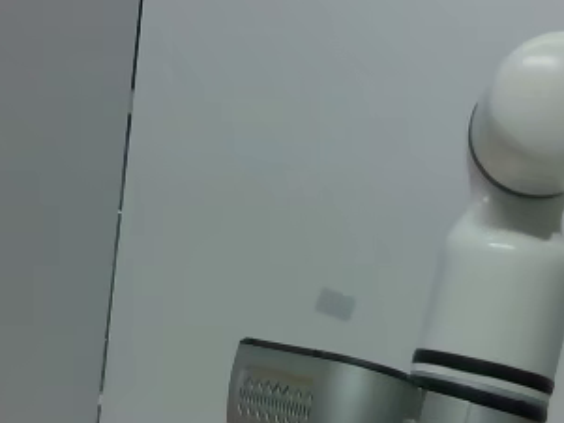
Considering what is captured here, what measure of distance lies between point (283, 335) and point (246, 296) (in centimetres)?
4.6

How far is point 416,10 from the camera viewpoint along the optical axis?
0.941 metres

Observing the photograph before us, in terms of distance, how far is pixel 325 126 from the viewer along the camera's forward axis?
0.948 meters

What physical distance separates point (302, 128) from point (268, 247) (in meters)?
0.102

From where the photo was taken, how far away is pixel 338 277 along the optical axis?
3.055 feet

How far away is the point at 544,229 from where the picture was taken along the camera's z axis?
1.743 ft

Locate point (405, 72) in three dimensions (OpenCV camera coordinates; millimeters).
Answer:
(96, -110, 937)

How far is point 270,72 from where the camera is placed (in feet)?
3.168

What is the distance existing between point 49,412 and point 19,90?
0.840 feet

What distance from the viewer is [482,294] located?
51.3 cm

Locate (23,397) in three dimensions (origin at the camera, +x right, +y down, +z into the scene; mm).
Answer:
(-196, 142, 847)

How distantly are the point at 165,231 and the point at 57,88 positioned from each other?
16.6 cm

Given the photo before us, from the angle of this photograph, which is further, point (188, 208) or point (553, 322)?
point (188, 208)

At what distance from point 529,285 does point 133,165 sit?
533 mm

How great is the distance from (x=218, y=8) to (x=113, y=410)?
35.5 centimetres

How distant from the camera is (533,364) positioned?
1.666 ft

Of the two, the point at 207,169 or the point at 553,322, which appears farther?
the point at 207,169

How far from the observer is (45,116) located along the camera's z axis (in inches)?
33.83

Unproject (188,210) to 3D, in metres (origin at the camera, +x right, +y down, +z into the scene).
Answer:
(-0.079, -0.001, 0.969)

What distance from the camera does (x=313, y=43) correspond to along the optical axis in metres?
0.959

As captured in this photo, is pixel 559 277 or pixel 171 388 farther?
pixel 171 388
